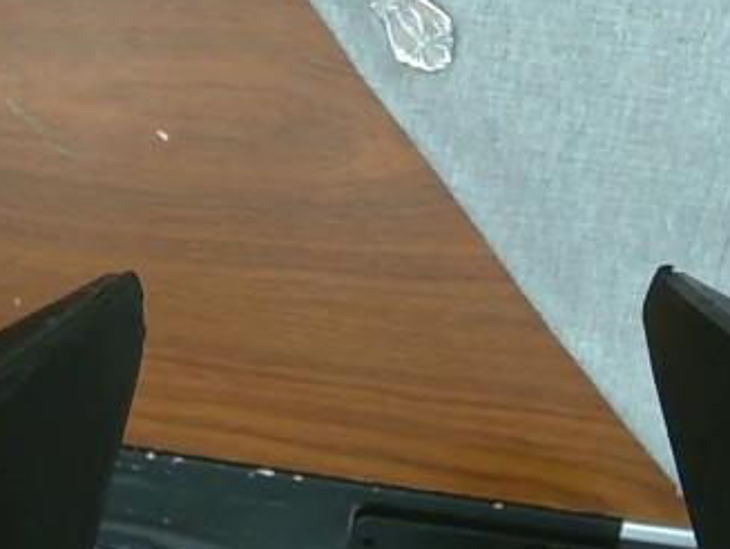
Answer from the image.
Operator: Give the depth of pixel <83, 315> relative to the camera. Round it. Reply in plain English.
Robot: The range from the camera to pixel <83, 315> is 13 cm.
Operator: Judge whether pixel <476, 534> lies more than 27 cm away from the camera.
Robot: yep
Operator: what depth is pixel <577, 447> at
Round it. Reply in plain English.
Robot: Along the camera's viewing axis, pixel <577, 447> is 42 cm out.
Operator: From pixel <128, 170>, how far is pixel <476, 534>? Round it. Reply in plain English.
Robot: The Euclidean distance from pixel <128, 170> to pixel <476, 534> measures 24 cm.
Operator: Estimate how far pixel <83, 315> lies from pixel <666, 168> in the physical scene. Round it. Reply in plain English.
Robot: Measured point to point, pixel <666, 168> and pixel <83, 315> are 29 cm apart.
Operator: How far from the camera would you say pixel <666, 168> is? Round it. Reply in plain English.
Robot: The distance between the lens and pixel <666, 168> is 36 cm.
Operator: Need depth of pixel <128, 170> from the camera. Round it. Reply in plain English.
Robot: From where the picture was taken, pixel <128, 170> is about 38 cm away.
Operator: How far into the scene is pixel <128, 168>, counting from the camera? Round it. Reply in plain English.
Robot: The depth of pixel <128, 168> is 38 cm.
